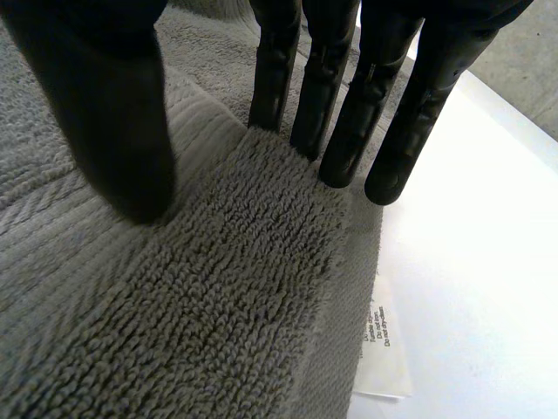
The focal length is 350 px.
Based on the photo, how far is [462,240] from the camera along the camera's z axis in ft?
0.702

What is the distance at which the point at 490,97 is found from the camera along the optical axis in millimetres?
496

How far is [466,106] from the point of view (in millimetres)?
402

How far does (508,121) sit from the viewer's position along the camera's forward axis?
0.440 m

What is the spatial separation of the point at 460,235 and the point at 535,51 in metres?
0.456

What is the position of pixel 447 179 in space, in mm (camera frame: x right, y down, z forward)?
(129, -20, 256)

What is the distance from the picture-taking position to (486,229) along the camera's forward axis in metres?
0.230

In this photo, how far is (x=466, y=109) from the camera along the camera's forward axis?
0.394 metres

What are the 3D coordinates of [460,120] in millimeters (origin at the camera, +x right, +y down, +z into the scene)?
(192, -89, 353)

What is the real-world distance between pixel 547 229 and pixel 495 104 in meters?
0.287

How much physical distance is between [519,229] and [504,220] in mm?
12

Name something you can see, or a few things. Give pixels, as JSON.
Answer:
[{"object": "white label", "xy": [381, 350]}]

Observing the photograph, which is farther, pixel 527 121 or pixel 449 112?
pixel 527 121

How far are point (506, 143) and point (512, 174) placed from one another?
7.4 cm

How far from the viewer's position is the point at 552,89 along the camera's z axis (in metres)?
0.489

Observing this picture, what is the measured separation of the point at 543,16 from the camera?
486 mm
